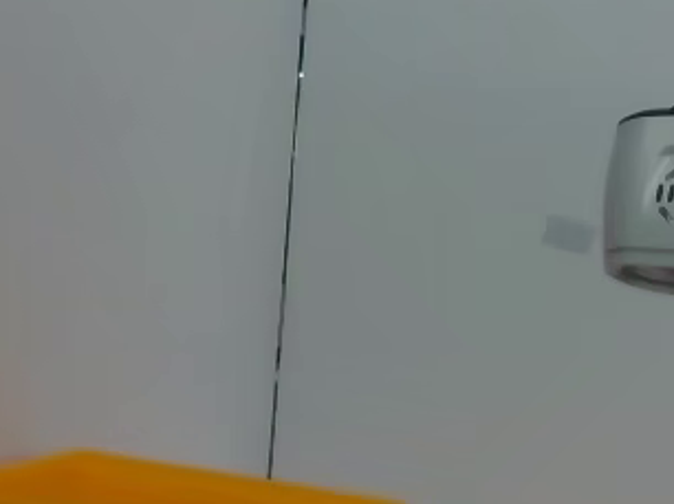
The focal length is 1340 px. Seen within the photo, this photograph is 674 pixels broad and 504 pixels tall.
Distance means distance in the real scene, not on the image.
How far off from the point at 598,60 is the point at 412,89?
0.126 meters

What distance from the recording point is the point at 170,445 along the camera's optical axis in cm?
85.9

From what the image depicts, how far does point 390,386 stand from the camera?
954 mm

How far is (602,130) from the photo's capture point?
911mm

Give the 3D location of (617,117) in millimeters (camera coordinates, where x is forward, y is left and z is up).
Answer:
(907, -182, 89)

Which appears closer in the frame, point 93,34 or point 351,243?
point 93,34

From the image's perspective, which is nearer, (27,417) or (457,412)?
(27,417)

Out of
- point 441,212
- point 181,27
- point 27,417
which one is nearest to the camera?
point 27,417

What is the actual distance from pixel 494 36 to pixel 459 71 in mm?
33

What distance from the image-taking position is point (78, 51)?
2.416ft

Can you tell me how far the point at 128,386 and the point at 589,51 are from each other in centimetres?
37.9

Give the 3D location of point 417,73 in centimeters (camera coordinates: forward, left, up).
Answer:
(95.7, -5.7, 12.6)

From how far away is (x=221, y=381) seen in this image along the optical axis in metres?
0.916

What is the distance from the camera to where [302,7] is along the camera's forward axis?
3.248ft

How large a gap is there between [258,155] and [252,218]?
46 mm

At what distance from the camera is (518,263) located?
3.037 feet

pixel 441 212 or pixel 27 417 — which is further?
pixel 441 212

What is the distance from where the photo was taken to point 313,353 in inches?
38.43

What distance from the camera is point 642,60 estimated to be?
90.5 cm

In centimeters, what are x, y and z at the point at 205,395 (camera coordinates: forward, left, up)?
(89.7, 8.7, -9.6)

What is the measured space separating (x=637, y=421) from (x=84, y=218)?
1.255 feet

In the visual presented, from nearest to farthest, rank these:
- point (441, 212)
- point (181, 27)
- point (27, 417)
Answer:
point (27, 417) → point (181, 27) → point (441, 212)
